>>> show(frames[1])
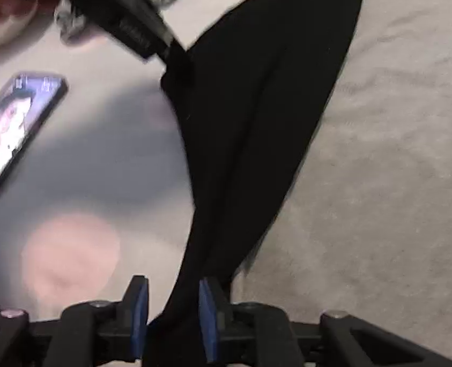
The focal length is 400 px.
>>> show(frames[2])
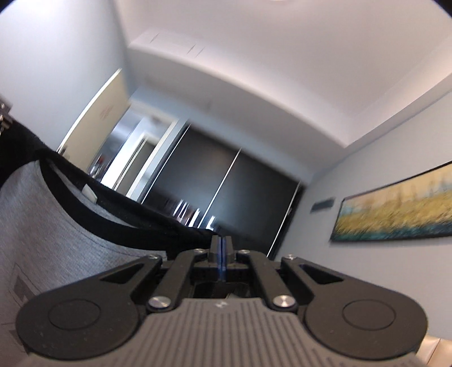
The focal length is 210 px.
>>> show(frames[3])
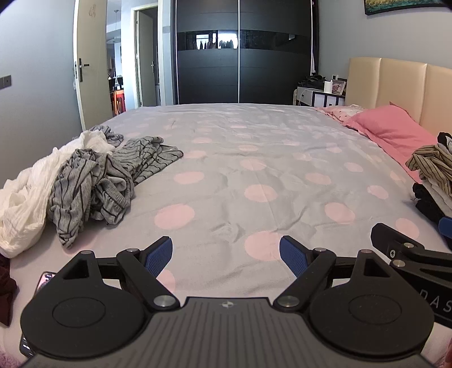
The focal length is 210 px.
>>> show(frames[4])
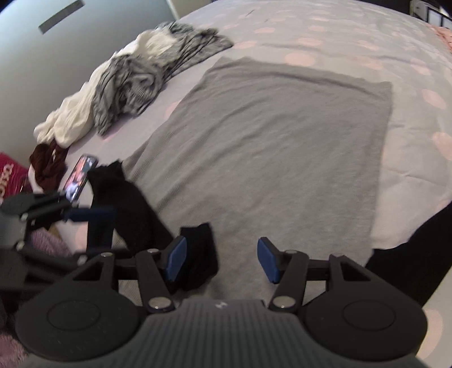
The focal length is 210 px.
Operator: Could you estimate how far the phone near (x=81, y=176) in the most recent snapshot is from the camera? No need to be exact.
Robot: Looks like 39 centimetres.
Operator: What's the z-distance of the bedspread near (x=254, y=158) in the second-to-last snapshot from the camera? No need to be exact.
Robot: 61 centimetres, roughly.
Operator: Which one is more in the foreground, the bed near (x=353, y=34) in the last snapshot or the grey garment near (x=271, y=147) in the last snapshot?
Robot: Going with the grey garment.
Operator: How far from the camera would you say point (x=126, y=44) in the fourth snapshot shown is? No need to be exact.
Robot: Maybe 139 centimetres.
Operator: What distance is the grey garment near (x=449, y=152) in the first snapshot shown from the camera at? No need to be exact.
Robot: About 25 centimetres from the camera.
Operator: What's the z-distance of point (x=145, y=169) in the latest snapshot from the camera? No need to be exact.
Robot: Close to 33 centimetres.
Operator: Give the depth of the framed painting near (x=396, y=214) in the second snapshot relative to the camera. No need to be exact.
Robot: Roughly 95 centimetres from the viewpoint.
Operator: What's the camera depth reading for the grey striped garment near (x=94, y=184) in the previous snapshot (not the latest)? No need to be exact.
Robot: 32 centimetres.
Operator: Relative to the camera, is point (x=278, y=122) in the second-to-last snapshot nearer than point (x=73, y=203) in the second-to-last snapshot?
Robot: No.
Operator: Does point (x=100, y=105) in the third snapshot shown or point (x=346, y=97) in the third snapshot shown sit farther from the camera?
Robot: It's point (x=100, y=105) in the third snapshot shown.
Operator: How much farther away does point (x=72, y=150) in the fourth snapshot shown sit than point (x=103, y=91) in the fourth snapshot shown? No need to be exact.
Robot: 10 centimetres farther.
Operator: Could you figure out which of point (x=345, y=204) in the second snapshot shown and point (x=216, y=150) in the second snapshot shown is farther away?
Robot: I'd go with point (x=216, y=150) in the second snapshot shown.
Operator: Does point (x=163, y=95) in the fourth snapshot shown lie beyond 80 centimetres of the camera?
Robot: No.
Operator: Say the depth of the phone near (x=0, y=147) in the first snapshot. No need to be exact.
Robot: The depth is 31 centimetres.
